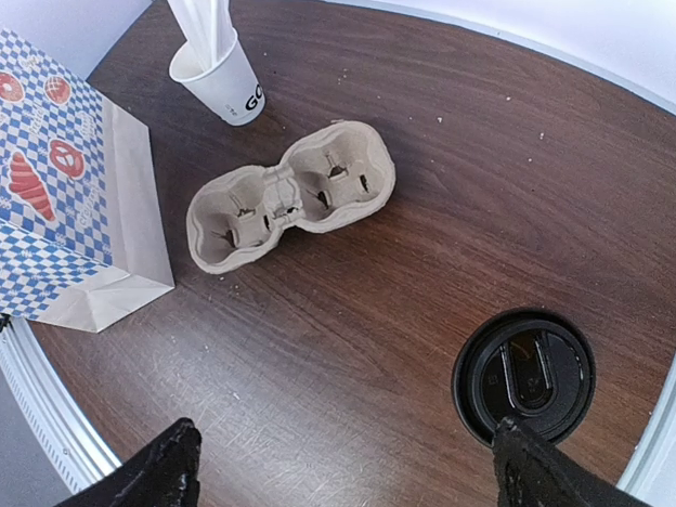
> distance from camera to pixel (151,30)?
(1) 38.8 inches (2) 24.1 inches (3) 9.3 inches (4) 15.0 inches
(2)
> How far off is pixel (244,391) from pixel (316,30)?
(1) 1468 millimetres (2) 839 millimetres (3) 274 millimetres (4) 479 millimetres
(4)
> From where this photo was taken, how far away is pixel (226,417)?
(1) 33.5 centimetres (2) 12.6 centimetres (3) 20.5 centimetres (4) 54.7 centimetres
(1)
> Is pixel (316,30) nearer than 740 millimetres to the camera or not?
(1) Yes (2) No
(1)
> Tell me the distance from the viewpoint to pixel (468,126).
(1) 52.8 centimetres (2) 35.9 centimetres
(2)
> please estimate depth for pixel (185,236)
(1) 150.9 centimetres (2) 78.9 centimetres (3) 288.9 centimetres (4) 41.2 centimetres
(4)
